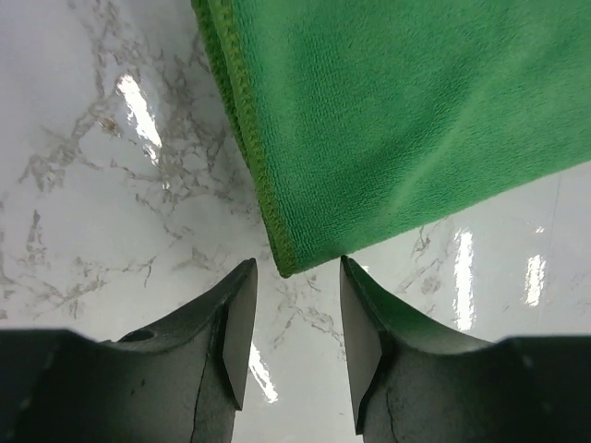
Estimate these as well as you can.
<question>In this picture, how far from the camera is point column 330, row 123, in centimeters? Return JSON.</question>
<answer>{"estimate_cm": 12.8}</answer>
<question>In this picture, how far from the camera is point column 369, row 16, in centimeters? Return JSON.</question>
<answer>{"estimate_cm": 11.9}</answer>
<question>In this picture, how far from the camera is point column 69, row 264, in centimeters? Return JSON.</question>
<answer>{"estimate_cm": 15.2}</answer>
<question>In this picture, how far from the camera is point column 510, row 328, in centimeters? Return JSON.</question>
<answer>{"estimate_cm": 24.4}</answer>
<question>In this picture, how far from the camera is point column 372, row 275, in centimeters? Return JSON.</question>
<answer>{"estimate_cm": 19.4}</answer>
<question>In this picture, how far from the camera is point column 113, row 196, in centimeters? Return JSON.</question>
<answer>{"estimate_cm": 14.3}</answer>
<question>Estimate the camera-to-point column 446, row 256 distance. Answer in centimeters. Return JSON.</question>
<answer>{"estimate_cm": 19.9}</answer>
